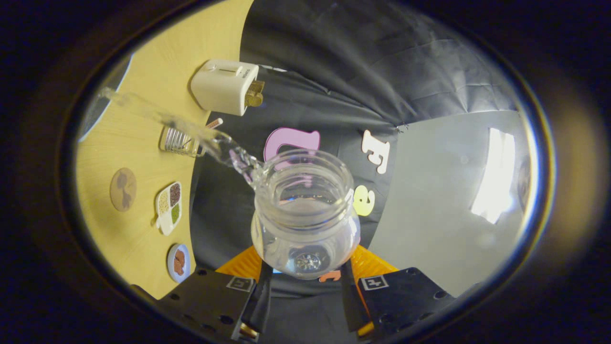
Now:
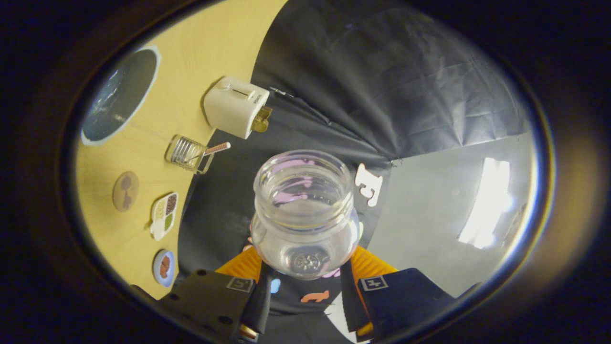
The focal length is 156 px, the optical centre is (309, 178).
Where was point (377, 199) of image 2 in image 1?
[386, 166]
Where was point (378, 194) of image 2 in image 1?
[387, 161]
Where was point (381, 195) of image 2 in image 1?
[389, 162]
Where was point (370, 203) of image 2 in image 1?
[380, 170]
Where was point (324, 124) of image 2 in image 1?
[323, 93]
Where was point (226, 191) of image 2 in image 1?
[232, 173]
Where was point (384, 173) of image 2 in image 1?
[391, 139]
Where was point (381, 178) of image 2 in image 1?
[388, 144]
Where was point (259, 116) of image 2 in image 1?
[251, 91]
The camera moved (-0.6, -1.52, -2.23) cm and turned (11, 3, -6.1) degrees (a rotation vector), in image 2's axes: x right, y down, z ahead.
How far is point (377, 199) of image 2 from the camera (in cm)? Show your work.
In image 1: (386, 166)
Lens distortion: too large to triangulate
Estimated depth ≈ 125.4 cm
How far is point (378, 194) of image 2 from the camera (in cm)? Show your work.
In image 1: (387, 161)
Lens distortion: too large to triangulate
Estimated depth ≈ 126.9 cm
